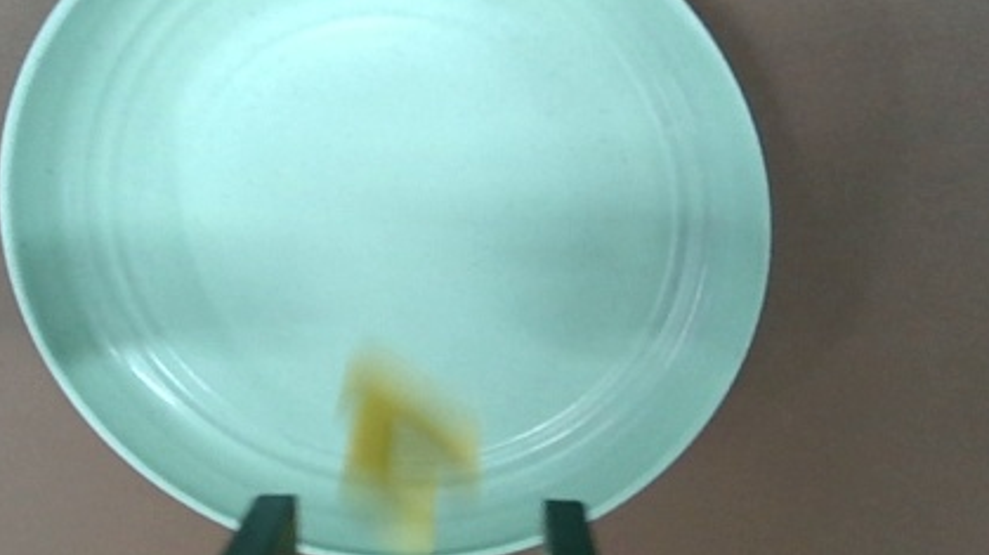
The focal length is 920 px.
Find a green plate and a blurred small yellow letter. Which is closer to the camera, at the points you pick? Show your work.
Green plate: at (185, 76), depth ≈ 24.1 cm
Blurred small yellow letter: at (407, 449), depth ≈ 28.2 cm
Comparison: 24.1 < 28.2
Closer to the camera: green plate
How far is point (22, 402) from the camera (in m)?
0.29
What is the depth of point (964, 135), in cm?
24.5
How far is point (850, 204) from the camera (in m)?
0.25
